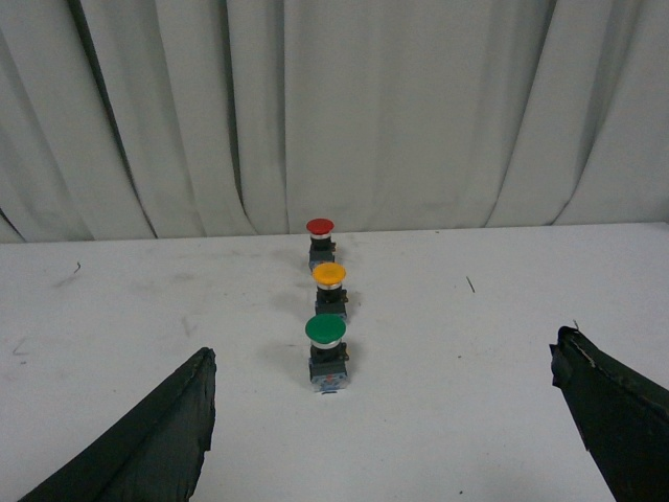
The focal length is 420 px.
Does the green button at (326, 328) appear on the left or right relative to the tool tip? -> left
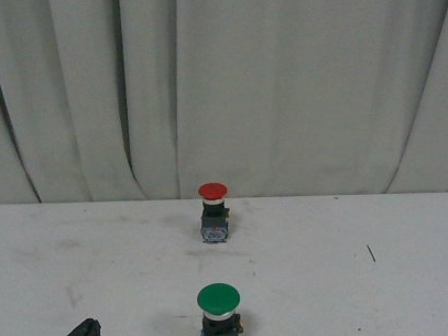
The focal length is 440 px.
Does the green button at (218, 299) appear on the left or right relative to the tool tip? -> left
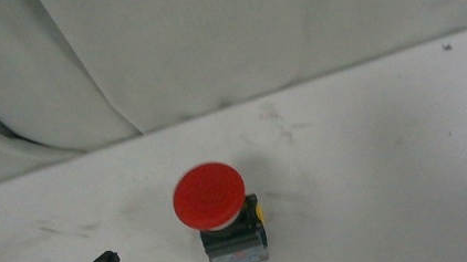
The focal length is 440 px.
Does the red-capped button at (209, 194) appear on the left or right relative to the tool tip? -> left
